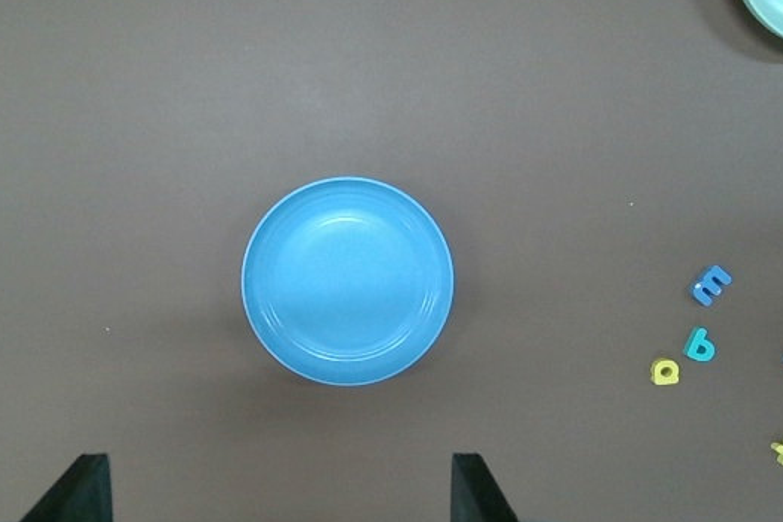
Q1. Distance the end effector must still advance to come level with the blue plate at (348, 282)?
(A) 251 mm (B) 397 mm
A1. B

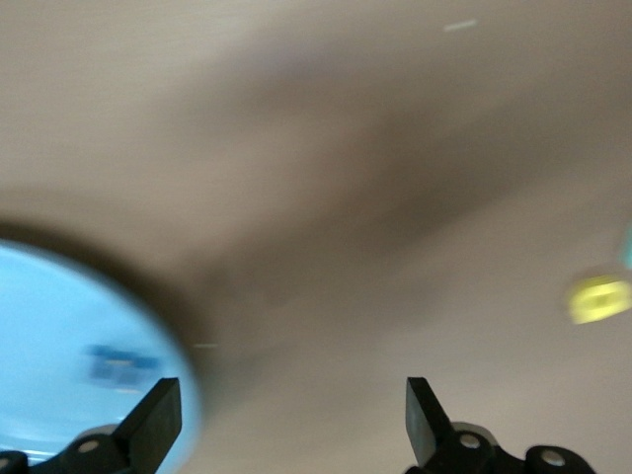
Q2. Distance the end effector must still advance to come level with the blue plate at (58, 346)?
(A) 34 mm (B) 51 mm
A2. B

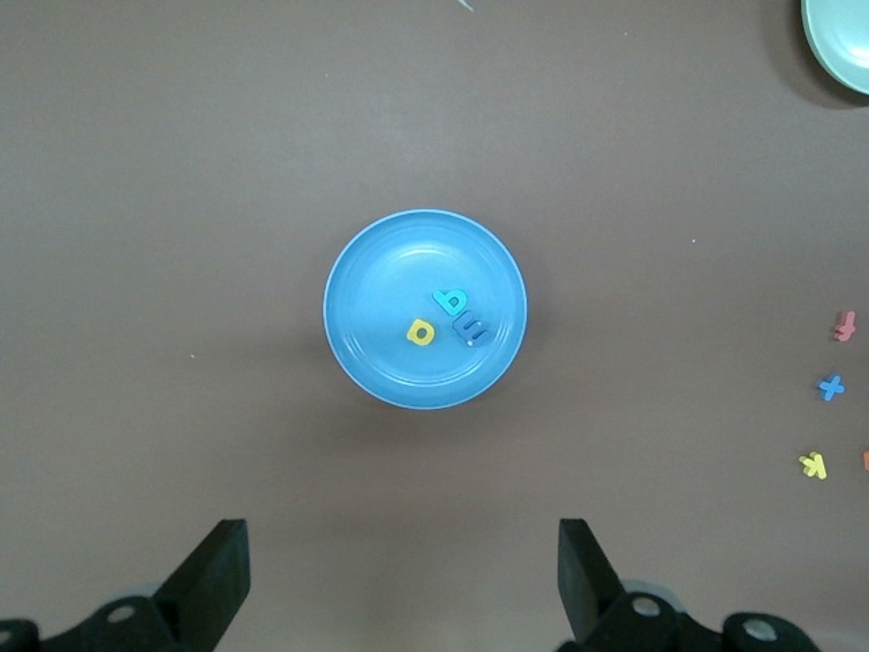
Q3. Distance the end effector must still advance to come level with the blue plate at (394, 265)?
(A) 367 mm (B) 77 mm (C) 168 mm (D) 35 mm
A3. A

